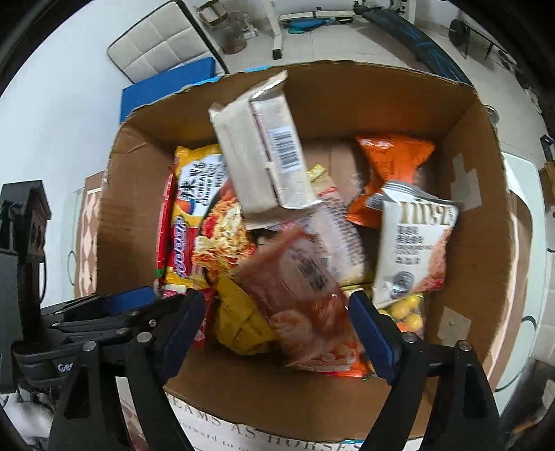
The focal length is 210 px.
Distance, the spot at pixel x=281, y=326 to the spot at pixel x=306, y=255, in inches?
2.2 in or so.
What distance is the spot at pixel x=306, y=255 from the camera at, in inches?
About 6.2 in.
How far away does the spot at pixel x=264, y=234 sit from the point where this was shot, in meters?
0.216 m from the camera.
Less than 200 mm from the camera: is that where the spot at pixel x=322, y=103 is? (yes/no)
yes
